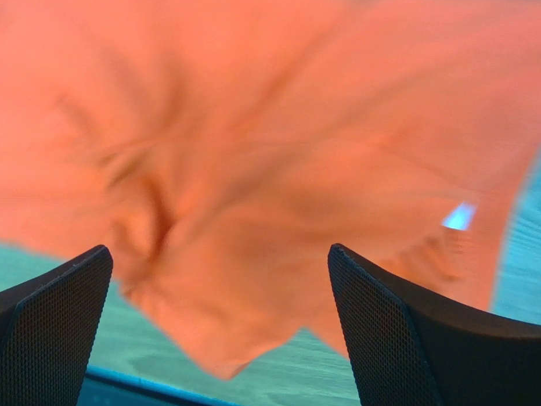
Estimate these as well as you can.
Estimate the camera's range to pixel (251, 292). 25.2 centimetres
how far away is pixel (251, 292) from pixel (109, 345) 12.4 centimetres
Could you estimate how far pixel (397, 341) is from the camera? 9.2 centimetres
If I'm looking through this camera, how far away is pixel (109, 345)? 27.9 centimetres
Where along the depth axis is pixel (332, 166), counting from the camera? 22.2 centimetres
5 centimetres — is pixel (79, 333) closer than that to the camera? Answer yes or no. no
